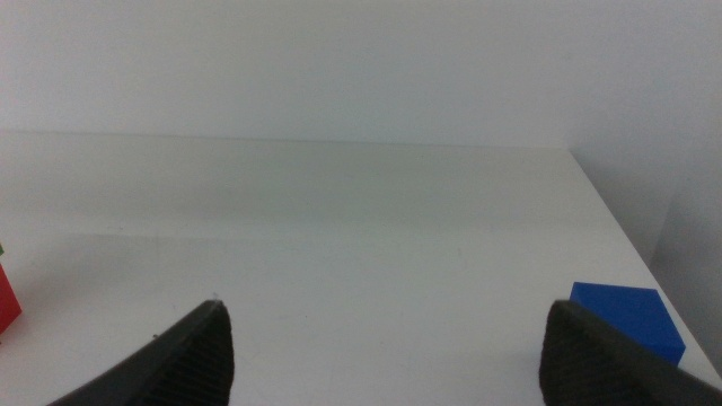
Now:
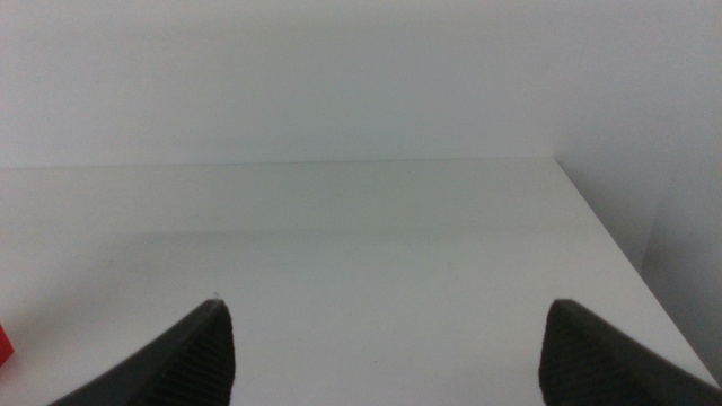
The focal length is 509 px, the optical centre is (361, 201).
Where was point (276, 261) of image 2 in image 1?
[286, 238]
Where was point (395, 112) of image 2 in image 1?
[411, 94]
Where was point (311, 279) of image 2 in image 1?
[320, 257]
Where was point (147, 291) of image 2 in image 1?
[156, 261]
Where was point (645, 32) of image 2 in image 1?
[672, 25]
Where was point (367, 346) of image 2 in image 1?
[373, 327]
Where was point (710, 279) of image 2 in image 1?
[720, 279]
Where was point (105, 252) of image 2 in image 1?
[115, 219]
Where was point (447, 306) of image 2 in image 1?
[455, 291]
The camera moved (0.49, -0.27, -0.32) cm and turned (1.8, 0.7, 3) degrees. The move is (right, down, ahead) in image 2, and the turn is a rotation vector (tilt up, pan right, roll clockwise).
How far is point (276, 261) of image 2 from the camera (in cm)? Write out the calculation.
Match in image 1: (286, 238)
Lens distortion: small
Without the rotation = (286, 238) rotated by (-1.8, -0.7, -3) degrees = (282, 258)
Shift in x = 282 - 276 = 6 px, too small to triangulate
Depth by eye: about 46.2 cm
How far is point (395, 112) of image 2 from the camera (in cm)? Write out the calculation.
Match in image 1: (411, 94)
Lens distortion: small
Without the rotation = (411, 94) rotated by (-1.8, -0.7, -3) degrees = (399, 108)
Shift in x = 399 - 395 = 4 px, too small to triangulate
Depth by eye: about 62.0 cm
